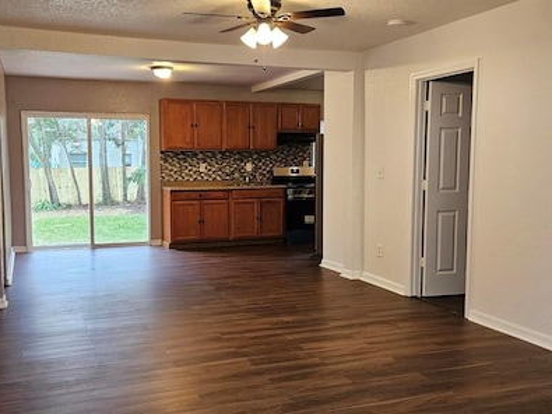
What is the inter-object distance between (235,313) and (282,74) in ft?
12.6

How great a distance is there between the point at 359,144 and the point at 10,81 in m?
4.74

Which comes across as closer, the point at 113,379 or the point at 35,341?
the point at 113,379

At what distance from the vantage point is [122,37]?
4.93 meters

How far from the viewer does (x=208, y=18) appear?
4341 mm

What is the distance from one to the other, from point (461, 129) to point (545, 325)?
6.39 feet

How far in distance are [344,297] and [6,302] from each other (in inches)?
115

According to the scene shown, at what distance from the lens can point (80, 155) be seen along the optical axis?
315 inches

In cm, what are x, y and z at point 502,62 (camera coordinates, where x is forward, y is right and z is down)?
(417, 162, -104)

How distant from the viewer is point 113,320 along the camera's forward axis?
4.35 m

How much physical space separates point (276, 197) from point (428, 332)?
4.48 m

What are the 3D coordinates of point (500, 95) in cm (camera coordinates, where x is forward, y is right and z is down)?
(421, 162, -80)

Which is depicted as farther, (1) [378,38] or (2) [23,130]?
(2) [23,130]

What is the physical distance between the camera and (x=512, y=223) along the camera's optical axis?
4147 millimetres

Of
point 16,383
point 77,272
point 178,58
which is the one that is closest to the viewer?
point 16,383

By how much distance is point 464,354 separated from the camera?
3.74 meters

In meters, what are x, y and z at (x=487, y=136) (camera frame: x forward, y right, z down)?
(4.34, 1.57, -0.53)

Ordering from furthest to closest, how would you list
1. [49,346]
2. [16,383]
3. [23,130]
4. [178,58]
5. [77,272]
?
[23,130], [77,272], [178,58], [49,346], [16,383]

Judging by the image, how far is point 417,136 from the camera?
16.7 ft

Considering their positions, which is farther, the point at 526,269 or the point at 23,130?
the point at 23,130

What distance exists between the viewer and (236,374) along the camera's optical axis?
10.9ft

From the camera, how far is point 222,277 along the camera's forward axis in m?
6.02

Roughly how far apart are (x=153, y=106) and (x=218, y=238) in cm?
212
